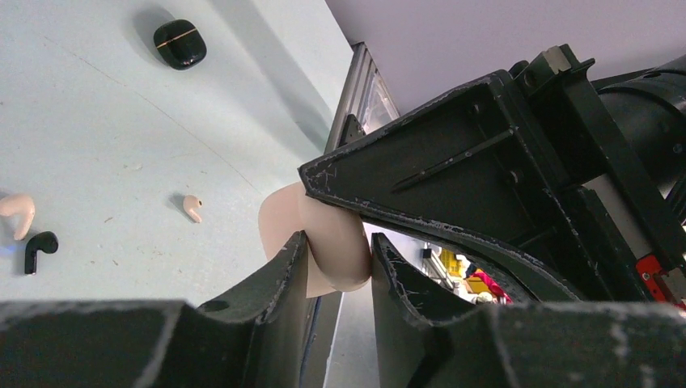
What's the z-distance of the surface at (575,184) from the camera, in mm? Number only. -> 117
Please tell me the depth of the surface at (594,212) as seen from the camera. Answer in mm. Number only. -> 112
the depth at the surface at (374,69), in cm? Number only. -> 82.7
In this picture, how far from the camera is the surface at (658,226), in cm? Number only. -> 10.9
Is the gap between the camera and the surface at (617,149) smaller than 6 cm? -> No
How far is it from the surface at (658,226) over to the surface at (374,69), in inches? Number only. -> 30.8
